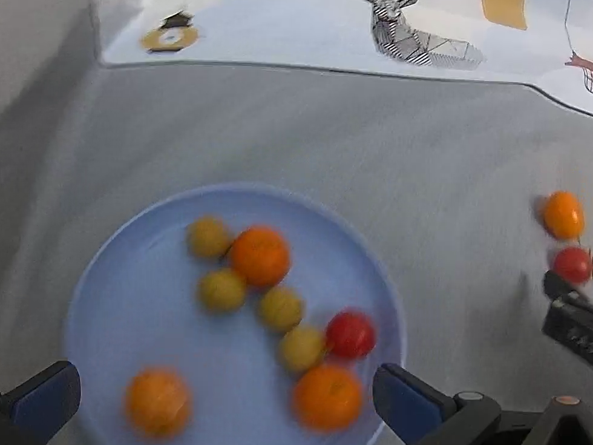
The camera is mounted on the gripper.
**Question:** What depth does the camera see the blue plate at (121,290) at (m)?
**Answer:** Close to 0.280 m.

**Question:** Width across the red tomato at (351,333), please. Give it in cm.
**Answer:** Close to 3.1 cm.

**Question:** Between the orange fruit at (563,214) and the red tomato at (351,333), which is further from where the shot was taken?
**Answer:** The orange fruit, it's more distant.

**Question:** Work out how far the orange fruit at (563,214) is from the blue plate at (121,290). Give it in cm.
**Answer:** 34.2 cm or so.

